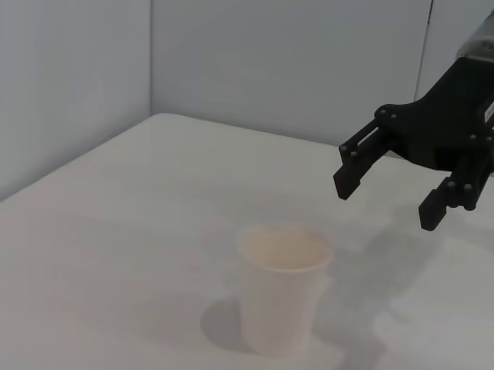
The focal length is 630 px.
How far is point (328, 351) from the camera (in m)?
0.493
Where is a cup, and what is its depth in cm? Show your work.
Location: (282, 288)
Edge pixels: (284, 223), (284, 354)
Apparent size = 354 - 223 = 131 px
True size ≈ 9.9 cm
Distance from the camera = focal length * true size / apparent size = 630 * 9.9 / 131 = 47.6 cm
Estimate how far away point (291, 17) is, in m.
0.886
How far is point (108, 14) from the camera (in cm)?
79.3
